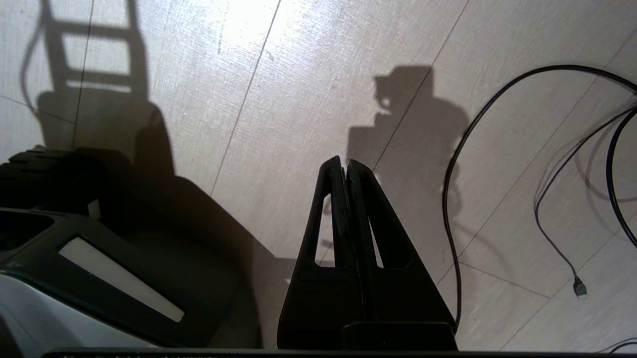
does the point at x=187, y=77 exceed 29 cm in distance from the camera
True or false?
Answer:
true
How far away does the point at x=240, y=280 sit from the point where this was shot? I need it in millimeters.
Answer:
~508 mm
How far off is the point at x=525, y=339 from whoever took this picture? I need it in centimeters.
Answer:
~61.5 cm
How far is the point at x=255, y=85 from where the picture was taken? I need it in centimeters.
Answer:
~41.1 cm
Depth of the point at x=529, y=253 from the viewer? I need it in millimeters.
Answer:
~528 mm
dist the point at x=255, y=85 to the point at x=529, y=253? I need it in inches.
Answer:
~20.0 in
